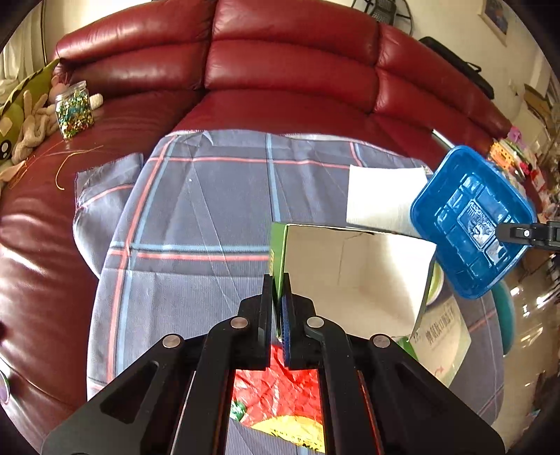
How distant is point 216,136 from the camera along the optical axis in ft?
1.11

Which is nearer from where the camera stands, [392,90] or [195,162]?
[195,162]

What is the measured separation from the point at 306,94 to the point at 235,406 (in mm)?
885

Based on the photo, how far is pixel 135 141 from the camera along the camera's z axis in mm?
371

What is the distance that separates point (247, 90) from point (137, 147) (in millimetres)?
484

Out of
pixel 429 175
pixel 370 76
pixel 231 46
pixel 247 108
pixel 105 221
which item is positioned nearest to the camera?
pixel 105 221

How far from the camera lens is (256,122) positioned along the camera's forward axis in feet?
1.60

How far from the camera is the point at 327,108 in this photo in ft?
2.13

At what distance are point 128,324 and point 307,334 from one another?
17.9cm

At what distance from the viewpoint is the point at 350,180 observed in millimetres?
318

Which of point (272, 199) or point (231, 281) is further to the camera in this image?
point (272, 199)

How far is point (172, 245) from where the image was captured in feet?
0.70

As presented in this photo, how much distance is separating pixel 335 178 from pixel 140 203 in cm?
28.0

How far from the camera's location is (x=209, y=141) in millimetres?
329

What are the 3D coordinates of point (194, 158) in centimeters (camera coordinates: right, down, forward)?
(-12.0, -10.6, 30.1)

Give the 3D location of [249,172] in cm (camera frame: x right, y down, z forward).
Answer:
(-3.4, -7.9, 29.8)

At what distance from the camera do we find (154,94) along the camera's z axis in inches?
22.66
